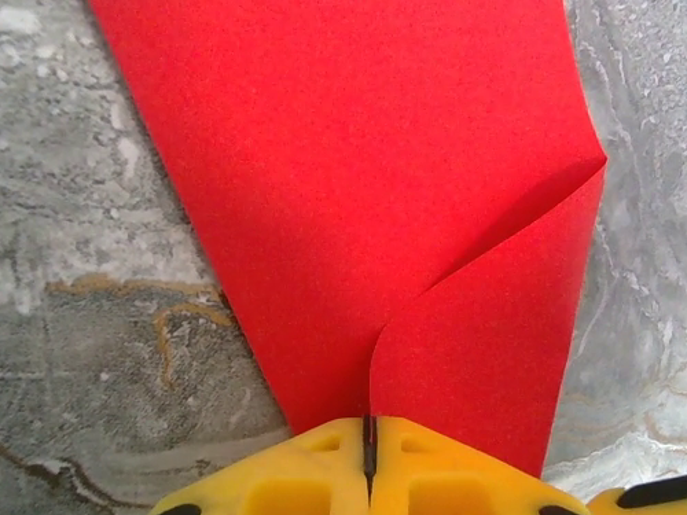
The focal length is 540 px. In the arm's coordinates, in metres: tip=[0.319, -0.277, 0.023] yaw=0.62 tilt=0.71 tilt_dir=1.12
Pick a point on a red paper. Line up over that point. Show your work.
Red paper: at (356, 85)
Spot straight below the gripper: (342, 433)
Offset right in the image ≈ 0.001 m
Offset up in the image ≈ 0.062 m
Image right, in the arm's axes = (cos(yaw), sin(yaw)) = (cos(0.62), sin(0.62)) = (0.814, 0.581)
Image up, in the arm's axes = (-sin(yaw), cos(yaw)) = (-0.581, 0.814)
Move = offset right × image right + offset up × image up = 0.001 × (0.814, 0.581) + 0.062 × (-0.581, 0.814) = (-0.035, 0.051) m
New position = tip + move = (0.319, -0.277) + (-0.035, 0.051) = (0.284, -0.226) m
Distance to move = √((-0.035)² + 0.051²) = 0.062 m
Lined up to begin with (within 0.02 m)? 0.062 ≥ 0.02, so no
